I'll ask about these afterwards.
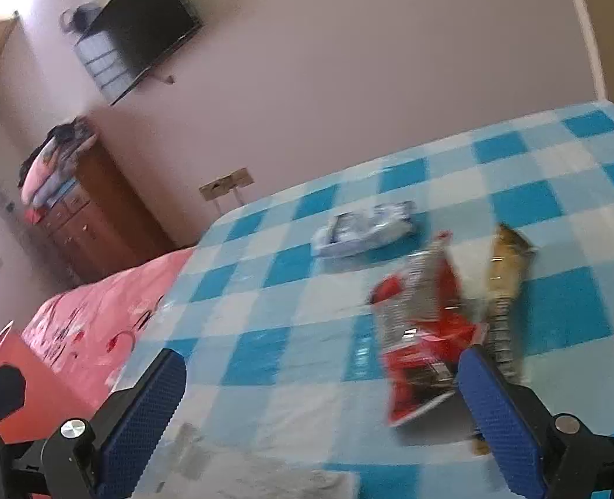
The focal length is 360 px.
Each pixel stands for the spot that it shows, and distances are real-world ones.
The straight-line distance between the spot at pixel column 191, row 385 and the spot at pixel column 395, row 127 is 133 centimetres.
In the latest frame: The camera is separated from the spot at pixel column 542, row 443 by 6 centimetres.
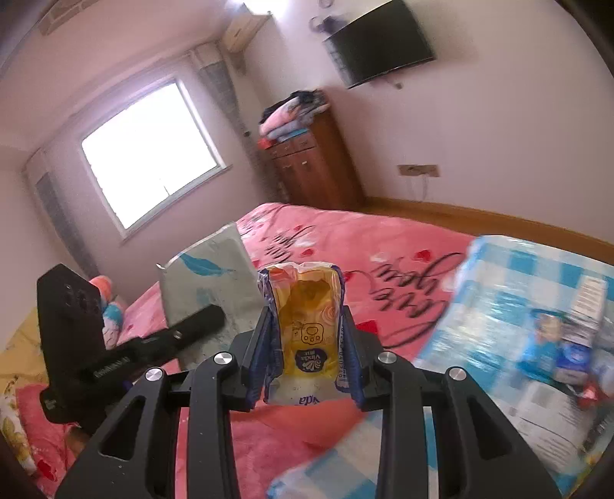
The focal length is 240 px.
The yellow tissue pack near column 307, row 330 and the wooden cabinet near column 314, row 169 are 204 centimetres apart.
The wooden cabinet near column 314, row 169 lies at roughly 199 centimetres from the camera.
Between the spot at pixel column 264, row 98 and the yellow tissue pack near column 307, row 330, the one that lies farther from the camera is the spot at pixel column 264, row 98.
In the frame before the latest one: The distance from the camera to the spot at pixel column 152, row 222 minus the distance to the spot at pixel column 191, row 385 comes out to 186 centimetres.
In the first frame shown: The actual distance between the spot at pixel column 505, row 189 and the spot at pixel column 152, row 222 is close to 220 centimetres.
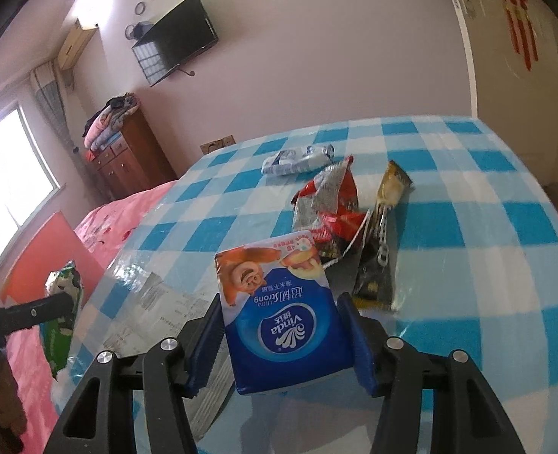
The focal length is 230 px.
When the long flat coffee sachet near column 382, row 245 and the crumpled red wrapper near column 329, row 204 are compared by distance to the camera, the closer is the long flat coffee sachet.
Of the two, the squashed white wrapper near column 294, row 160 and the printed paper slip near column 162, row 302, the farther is the squashed white wrapper.
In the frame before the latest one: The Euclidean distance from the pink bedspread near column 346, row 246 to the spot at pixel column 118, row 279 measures 261 centimetres.
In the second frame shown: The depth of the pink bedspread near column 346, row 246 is 79 centimetres.
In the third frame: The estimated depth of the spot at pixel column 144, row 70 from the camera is 128 centimetres.
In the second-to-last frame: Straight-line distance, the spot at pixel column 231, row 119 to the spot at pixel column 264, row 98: 47 centimetres.
